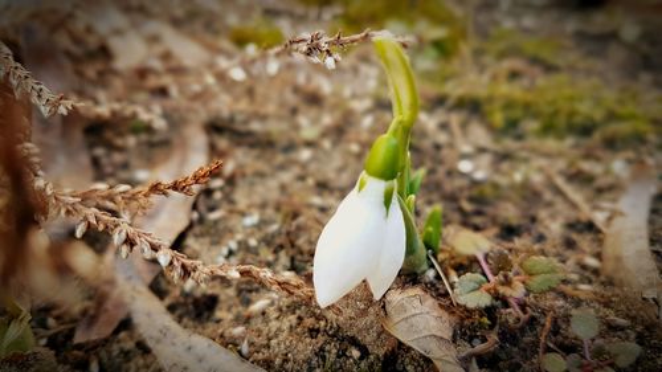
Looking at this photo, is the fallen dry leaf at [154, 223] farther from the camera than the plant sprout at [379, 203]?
Yes.
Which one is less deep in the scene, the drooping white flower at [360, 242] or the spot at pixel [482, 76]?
The drooping white flower at [360, 242].
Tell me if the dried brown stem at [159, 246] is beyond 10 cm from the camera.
Yes.
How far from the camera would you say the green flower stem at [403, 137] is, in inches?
About 7 in.
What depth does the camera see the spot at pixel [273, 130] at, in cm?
About 27 cm.
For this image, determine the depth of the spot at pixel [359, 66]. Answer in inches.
About 12 in.
